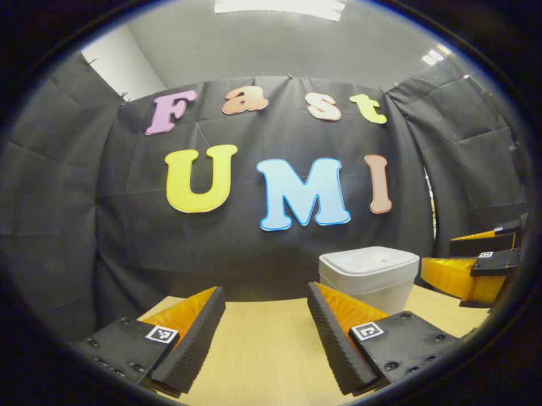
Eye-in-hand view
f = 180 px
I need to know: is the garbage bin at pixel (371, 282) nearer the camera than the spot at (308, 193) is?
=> yep
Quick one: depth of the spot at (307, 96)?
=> I'd say 83.7 centimeters.
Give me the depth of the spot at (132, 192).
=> It's about 68.8 centimeters away.
